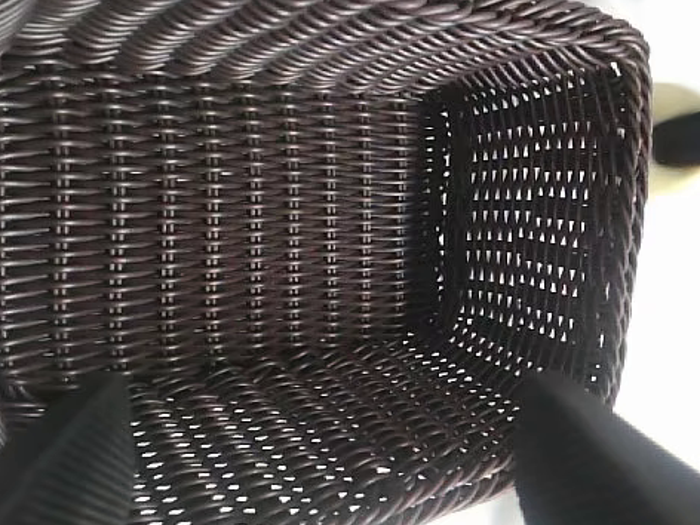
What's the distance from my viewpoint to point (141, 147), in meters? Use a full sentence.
Relative to the camera, point (141, 147) sits at a depth of 0.276 meters.
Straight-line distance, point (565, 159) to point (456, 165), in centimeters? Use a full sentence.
As the crow flies, point (565, 159) to point (456, 165) is 5.7 centimeters.
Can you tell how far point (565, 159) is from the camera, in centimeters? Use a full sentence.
Relative to the camera, point (565, 159) sits at a depth of 32.7 centimeters.
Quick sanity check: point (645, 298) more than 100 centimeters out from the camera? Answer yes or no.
No
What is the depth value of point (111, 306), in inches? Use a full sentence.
Along the camera's viewing axis, point (111, 306) is 10.9 inches out.
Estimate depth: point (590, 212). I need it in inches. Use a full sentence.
The depth of point (590, 212) is 12.7 inches.
